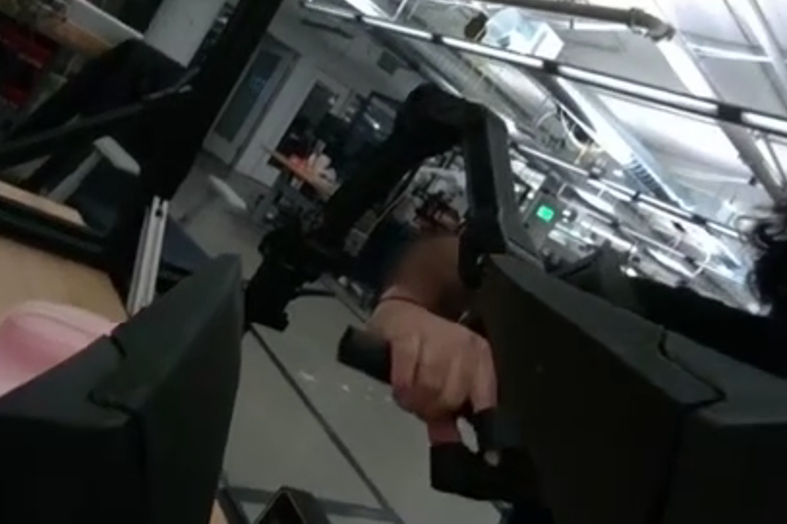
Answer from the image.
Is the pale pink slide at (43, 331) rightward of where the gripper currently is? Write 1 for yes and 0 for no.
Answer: 0
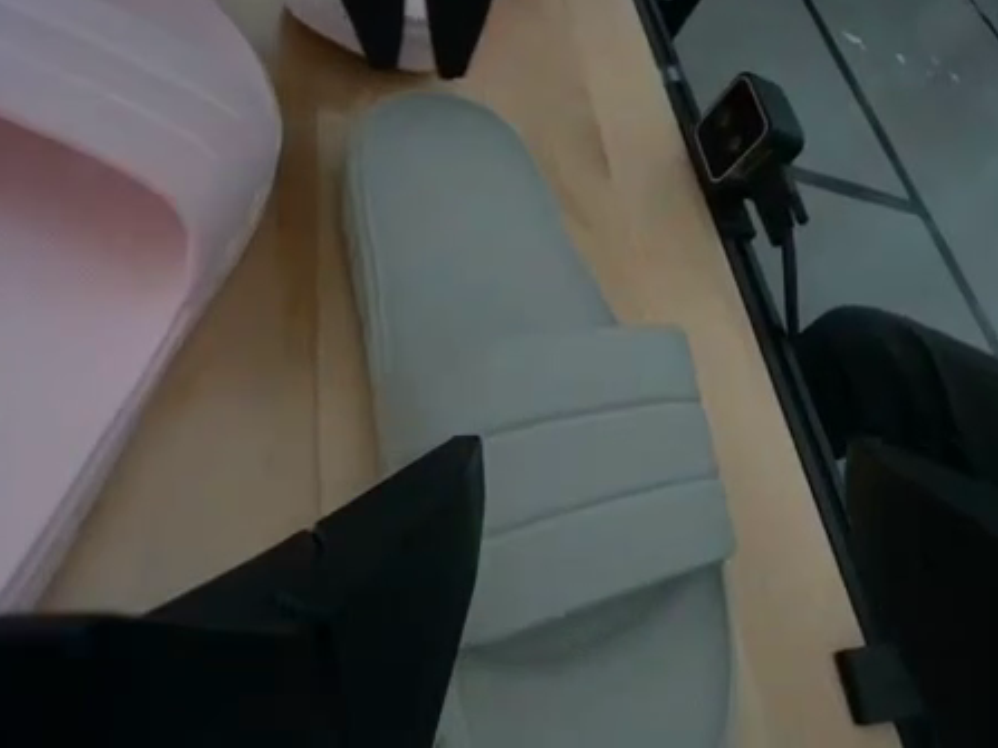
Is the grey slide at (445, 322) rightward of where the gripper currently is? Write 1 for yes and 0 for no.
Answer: 0
